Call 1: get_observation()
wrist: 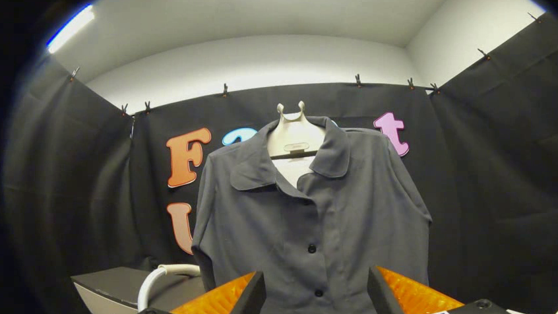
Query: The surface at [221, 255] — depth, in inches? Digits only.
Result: 12.8
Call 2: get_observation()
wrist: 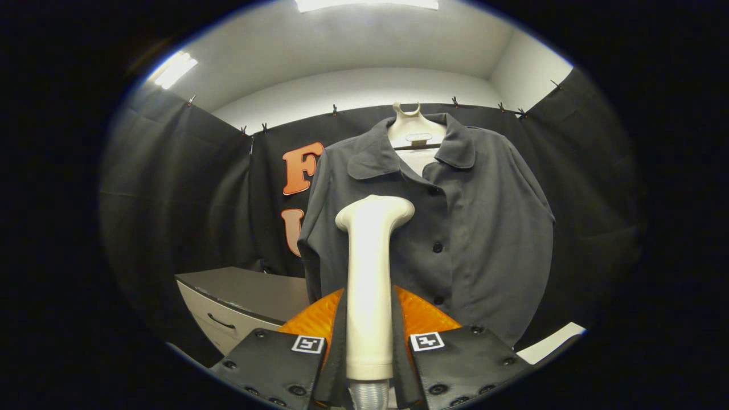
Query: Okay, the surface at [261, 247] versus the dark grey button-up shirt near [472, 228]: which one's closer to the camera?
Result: dark grey button-up shirt near [472, 228]
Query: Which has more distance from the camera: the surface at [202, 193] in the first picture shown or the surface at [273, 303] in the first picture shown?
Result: surface at [202, 193] in the first picture shown
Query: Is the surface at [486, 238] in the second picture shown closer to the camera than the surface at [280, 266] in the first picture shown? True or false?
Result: true
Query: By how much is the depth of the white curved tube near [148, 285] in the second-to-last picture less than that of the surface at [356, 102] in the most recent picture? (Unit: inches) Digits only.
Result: 34.4
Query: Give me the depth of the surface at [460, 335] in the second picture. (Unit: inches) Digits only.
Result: 2.3
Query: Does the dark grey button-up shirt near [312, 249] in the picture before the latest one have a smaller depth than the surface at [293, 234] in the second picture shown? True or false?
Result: true
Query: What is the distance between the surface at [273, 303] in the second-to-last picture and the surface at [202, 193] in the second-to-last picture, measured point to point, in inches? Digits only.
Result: 10.2
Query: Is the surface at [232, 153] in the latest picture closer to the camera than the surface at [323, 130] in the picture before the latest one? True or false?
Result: false
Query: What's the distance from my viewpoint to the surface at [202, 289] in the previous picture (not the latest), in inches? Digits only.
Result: 17.6
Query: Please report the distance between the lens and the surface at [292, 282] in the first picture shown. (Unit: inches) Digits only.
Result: 12.0
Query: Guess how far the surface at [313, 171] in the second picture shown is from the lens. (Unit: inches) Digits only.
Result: 40.6
